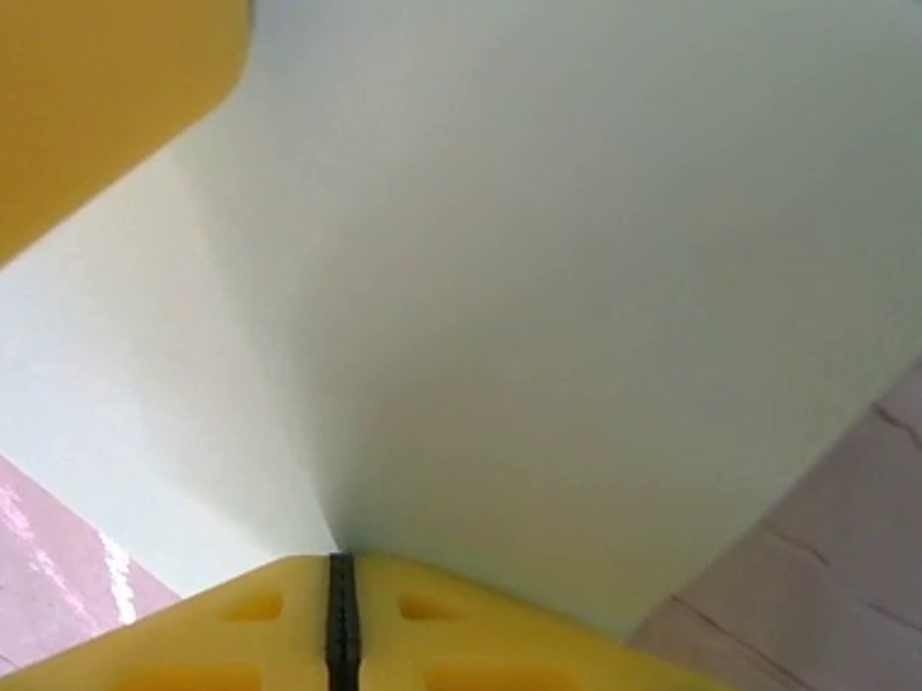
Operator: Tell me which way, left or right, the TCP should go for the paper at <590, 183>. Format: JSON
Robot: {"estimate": "right"}
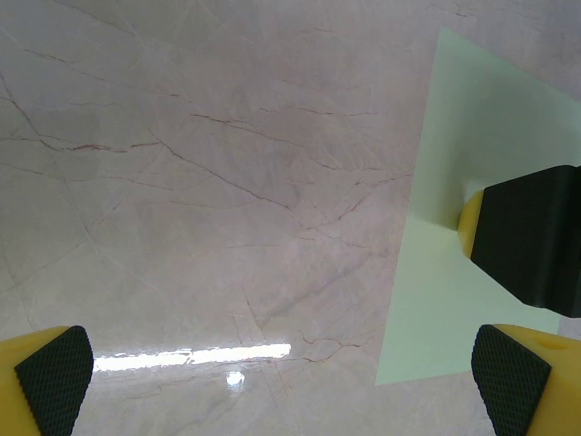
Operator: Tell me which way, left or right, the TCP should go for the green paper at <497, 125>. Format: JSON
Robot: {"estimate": "right"}
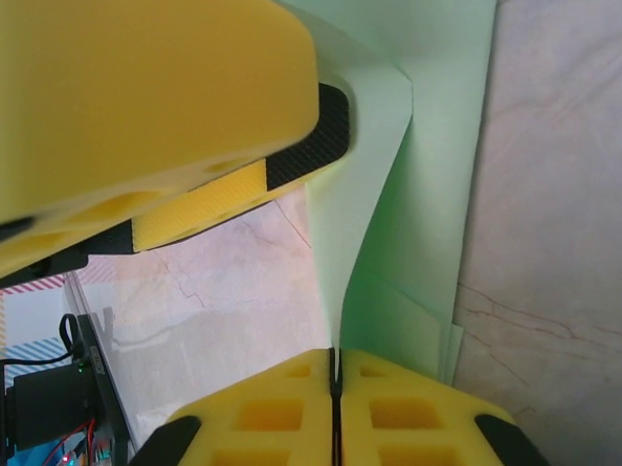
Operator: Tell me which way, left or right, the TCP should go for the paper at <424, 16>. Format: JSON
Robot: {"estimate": "right"}
